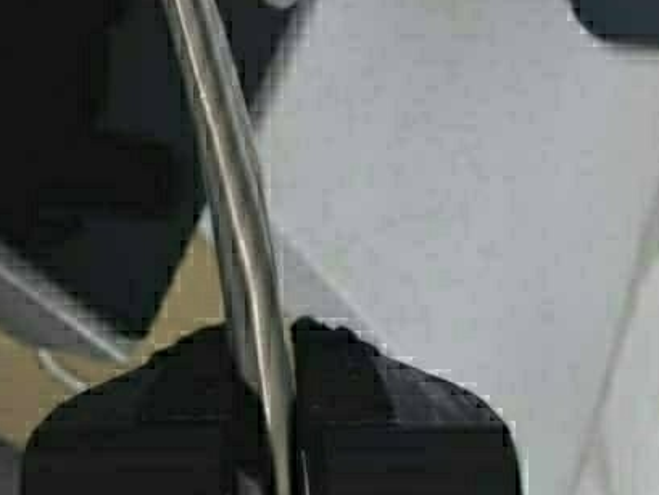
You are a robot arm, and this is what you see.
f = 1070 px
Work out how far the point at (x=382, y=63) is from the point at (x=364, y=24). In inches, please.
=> Looks like 0.6 in.
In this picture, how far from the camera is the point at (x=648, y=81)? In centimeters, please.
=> The camera is 58.5 cm from the point at (x=648, y=81).
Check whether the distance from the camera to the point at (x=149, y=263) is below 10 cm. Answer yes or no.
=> No
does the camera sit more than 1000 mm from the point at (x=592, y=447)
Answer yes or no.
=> No
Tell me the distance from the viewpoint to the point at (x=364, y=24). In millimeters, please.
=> I'd say 399 mm.
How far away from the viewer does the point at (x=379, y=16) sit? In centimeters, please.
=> It's roughly 40.3 cm from the lens.
